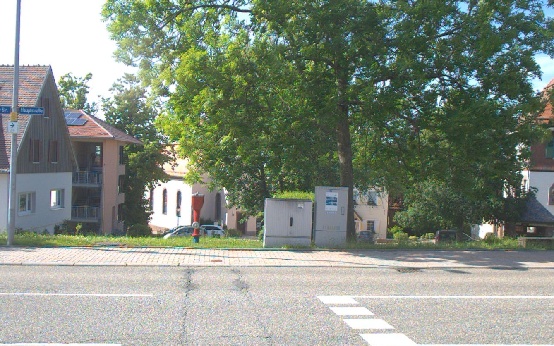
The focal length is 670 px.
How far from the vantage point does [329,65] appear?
1902cm

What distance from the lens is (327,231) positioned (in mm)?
16025

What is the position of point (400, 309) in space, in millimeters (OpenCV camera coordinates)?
(1634, 1726, 8898)

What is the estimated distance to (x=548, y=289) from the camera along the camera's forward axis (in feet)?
35.8

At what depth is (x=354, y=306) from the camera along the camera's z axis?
8942 mm

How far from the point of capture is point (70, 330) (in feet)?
23.4

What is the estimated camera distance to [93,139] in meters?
61.0

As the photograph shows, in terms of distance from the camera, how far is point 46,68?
4225cm

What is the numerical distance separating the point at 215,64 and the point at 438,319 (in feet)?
38.9

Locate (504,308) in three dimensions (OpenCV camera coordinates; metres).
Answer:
(3.07, 1.74, 9.10)

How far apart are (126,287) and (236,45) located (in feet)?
27.6

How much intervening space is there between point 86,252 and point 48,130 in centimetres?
3089

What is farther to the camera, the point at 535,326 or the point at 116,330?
the point at 535,326

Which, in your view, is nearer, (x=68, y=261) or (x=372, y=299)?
(x=372, y=299)

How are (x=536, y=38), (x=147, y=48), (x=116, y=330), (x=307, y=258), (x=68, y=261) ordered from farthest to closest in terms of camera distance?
1. (x=536, y=38)
2. (x=147, y=48)
3. (x=307, y=258)
4. (x=68, y=261)
5. (x=116, y=330)

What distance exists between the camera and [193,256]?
551 inches

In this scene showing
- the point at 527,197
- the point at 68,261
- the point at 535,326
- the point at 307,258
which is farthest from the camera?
the point at 527,197

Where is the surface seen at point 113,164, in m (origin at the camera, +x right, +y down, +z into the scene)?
(-16.19, -0.80, 65.57)

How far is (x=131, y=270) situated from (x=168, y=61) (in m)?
7.95

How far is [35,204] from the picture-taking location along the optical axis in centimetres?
4140

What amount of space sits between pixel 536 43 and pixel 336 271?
10.6 meters

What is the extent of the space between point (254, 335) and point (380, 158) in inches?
567

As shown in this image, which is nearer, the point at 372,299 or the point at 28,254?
the point at 372,299
